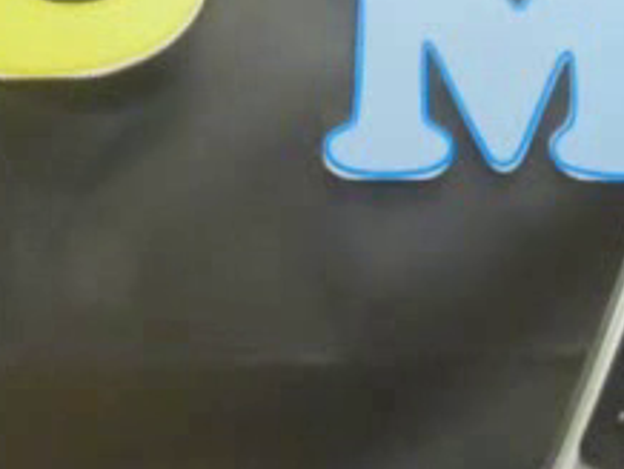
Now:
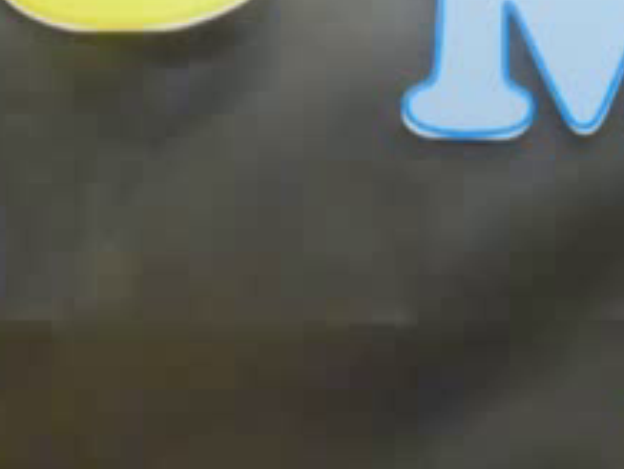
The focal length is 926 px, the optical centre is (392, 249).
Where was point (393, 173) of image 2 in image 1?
[316, 214]
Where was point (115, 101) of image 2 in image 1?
[42, 148]
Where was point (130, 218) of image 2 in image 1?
[56, 263]
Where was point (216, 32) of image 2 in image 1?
[138, 78]
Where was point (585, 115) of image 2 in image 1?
[505, 153]
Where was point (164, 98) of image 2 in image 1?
[89, 145]
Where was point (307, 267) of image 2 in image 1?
[231, 309]
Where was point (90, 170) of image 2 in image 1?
[16, 215]
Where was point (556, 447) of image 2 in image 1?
out of view
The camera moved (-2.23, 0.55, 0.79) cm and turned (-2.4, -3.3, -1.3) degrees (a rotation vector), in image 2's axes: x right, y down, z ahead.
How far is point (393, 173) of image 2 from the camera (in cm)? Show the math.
In image 1: (316, 214)
Lens distortion: too large to triangulate
Depth by eye ≈ 83.7 cm
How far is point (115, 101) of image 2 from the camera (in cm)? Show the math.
In image 1: (42, 148)
Lens distortion: too large to triangulate
Depth by eye ≈ 82.2 cm
